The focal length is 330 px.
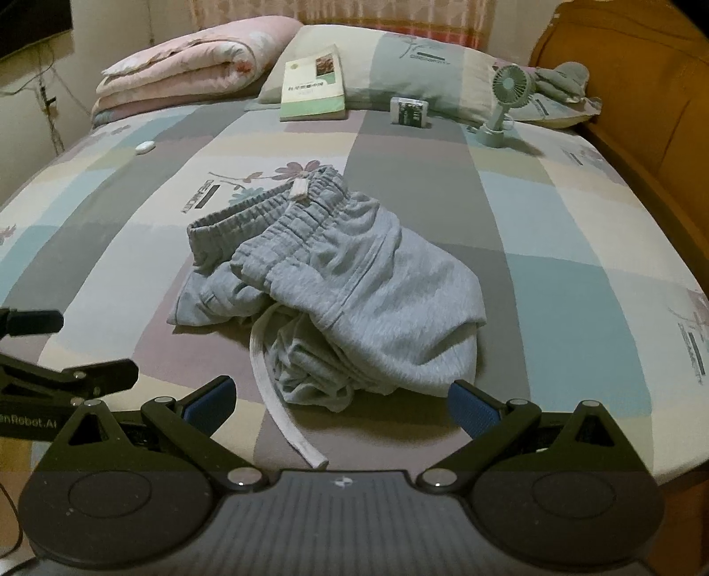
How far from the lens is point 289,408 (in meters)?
0.277

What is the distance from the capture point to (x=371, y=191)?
48.8 centimetres

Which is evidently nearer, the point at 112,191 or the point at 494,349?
the point at 494,349

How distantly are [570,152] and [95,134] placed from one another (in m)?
1.656

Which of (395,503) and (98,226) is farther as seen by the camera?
(98,226)

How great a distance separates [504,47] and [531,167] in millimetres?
2033

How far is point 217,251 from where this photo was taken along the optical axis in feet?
0.989

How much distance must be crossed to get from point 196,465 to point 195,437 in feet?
0.036

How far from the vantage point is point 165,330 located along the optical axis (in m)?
0.330

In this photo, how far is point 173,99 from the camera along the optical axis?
935 millimetres

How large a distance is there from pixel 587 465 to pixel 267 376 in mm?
279

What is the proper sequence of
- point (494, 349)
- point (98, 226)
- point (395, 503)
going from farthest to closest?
point (98, 226), point (494, 349), point (395, 503)

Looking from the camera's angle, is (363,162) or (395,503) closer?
(395,503)

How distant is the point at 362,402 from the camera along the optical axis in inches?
10.95

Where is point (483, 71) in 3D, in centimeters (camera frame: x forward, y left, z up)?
(68.9, -38.3, 64.3)

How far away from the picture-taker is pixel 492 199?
18.88 inches

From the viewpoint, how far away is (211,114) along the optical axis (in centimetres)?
82.4

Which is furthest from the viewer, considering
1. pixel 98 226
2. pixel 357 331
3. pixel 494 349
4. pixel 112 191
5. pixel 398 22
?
pixel 398 22

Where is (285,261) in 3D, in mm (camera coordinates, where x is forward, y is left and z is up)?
(224, 41, 29)

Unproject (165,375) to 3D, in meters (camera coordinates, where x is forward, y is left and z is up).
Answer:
(0.295, 0.181, -0.072)

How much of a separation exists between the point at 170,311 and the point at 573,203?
0.672 metres

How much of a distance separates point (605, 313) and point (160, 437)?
0.458 meters

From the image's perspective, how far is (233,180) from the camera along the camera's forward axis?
52.9 cm
